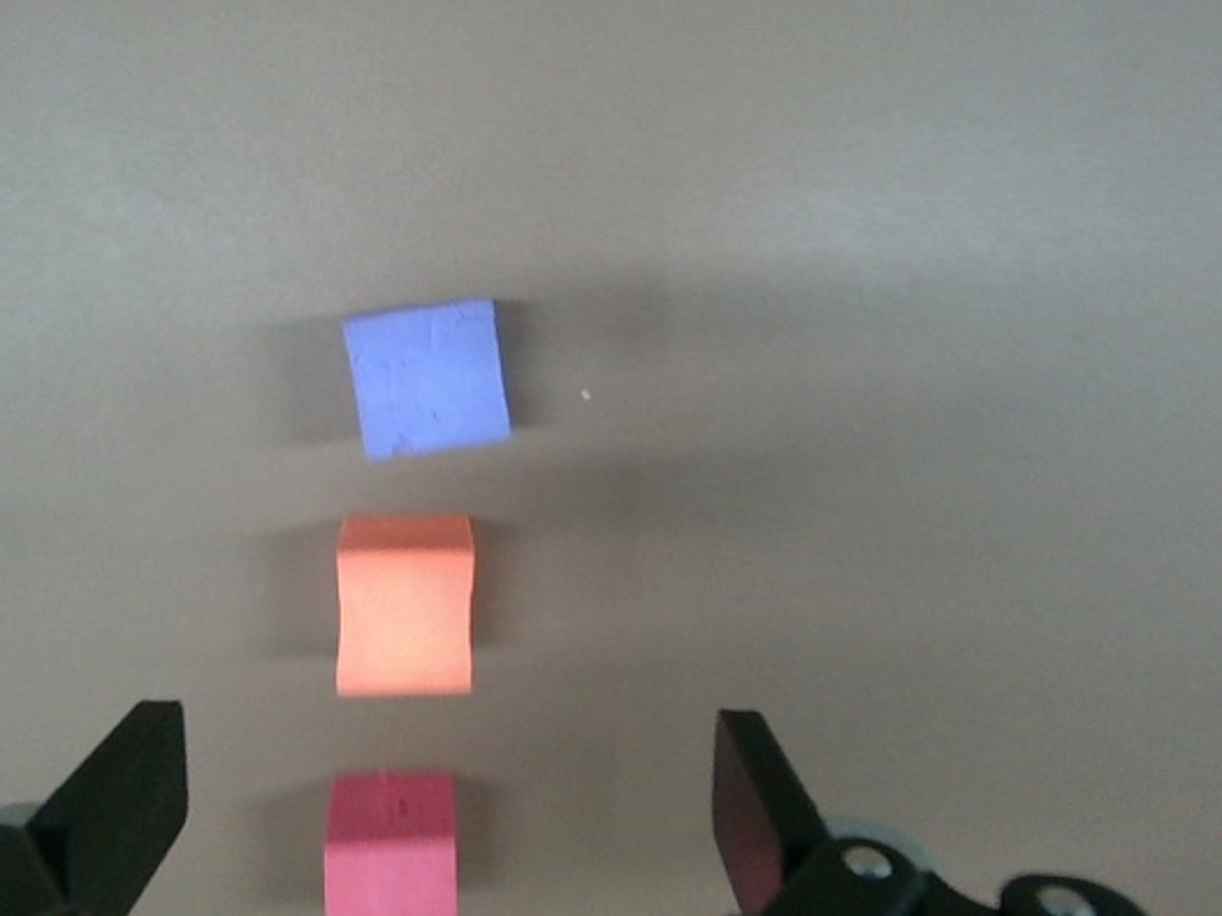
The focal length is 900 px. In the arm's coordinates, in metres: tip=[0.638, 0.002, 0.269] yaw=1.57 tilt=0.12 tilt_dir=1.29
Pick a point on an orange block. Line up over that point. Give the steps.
Orange block: pixel (404, 566)
Spot straight below the gripper: (423, 482)
Error right in the picture ≈ -0.010 m
Error up in the picture ≈ -0.026 m
Picture right, in the arm's axes = (cos(yaw), sin(yaw)) = (cos(1.57), sin(1.57)) = (0.001, 1.000)
Picture up, in the arm's axes = (-sin(yaw), cos(yaw)) = (-1.000, 0.001)
Move = error right · picture right + error up · picture up = -0.010 · (0.001, 1.000) + (-0.026) · (-1.000, 0.001) = (0.026, -0.010) m
Goal = tip + move = (0.638, 0.002) + (0.026, -0.010) = (0.664, -0.008) m
Distance to move = √(0.026² + (-0.010)²) = 0.028 m
Already lined up (within 0.02 m)? 0.028 ≥ 0.02, so no
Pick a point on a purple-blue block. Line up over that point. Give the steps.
Purple-blue block: pixel (425, 362)
Spot straight below the gripper: (423, 482)
Error right in the picture ≈ 0.001 m
Error up in the picture ≈ 0.061 m
Picture right, in the arm's axes = (cos(yaw), sin(yaw)) = (cos(1.57), sin(1.57)) = (0.001, 1.000)
Picture up, in the arm's axes = (-sin(yaw), cos(yaw)) = (-1.000, 0.001)
Move = error right · picture right + error up · picture up = 0.001 · (0.001, 1.000) + 0.061 · (-1.000, 0.001) = (-0.061, 0.001) m
Goal = tip + move = (0.638, 0.002) + (-0.061, 0.001) = (0.577, 0.003) m
Distance to move = √((-0.061)² + 0.001²) = 0.061 m
Already lined up (within 0.02 m)? 0.061 ≥ 0.02, so no
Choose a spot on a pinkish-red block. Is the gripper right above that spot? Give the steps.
Pinkish-red block: pixel (390, 829)
Spot straight below the gripper: (423, 482)
Error right in the picture ≈ -0.020 m
Error up in the picture ≈ -0.156 m
Picture right, in the arm's axes = (cos(yaw), sin(yaw)) = (cos(1.57), sin(1.57)) = (0.001, 1.000)
Picture up, in the arm's axes = (-sin(yaw), cos(yaw)) = (-1.000, 0.001)
Move = error right · picture right + error up · picture up = -0.020 · (0.001, 1.000) + (-0.156) · (-1.000, 0.001) = (0.156, -0.020) m
Goal = tip + move = (0.638, 0.002) + (0.156, -0.020) = (0.794, -0.018) m
Distance to move = √(0.156² + (-0.020)²) = 0.157 m
Lined up (within 0.02 m)? 0.157 ≥ 0.02, so no
